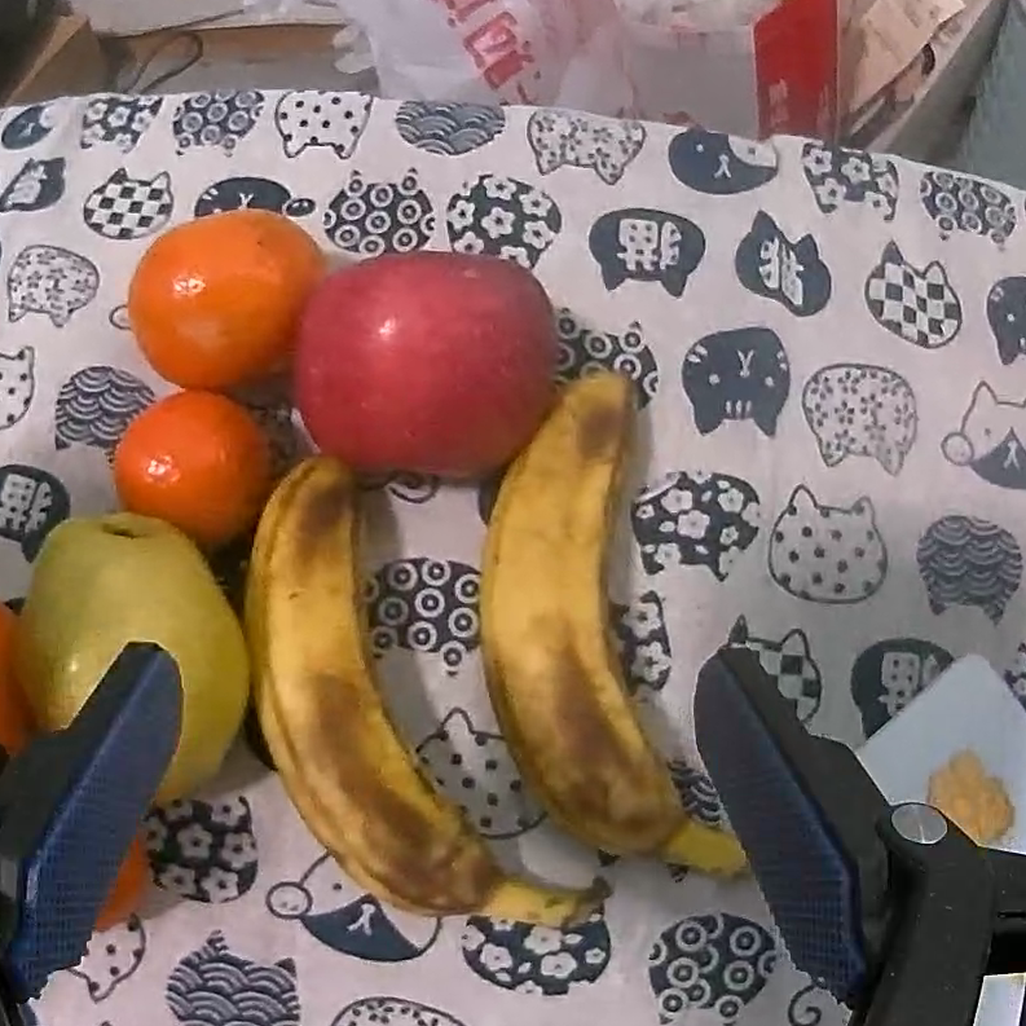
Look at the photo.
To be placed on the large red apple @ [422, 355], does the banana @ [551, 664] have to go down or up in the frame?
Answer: up
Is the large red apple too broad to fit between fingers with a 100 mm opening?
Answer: no
